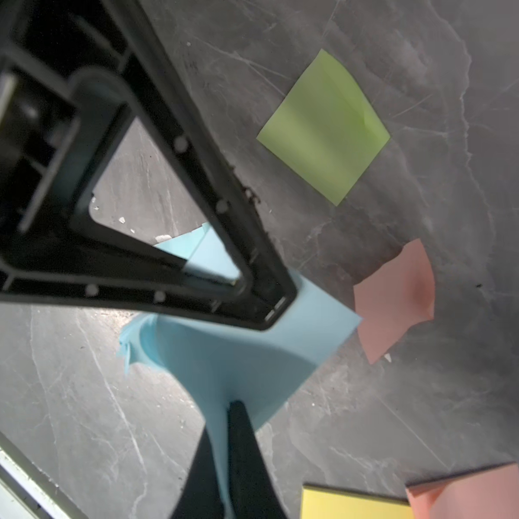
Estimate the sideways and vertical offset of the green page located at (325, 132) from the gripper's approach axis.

right 2.9 inches and up 2.6 inches

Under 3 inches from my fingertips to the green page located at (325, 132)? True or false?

false

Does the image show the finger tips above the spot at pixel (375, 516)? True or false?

true

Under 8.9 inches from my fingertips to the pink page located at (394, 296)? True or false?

true

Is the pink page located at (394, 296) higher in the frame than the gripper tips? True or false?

true

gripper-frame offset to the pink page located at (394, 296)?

right 4.7 inches, down 1.1 inches and forward 4.2 inches

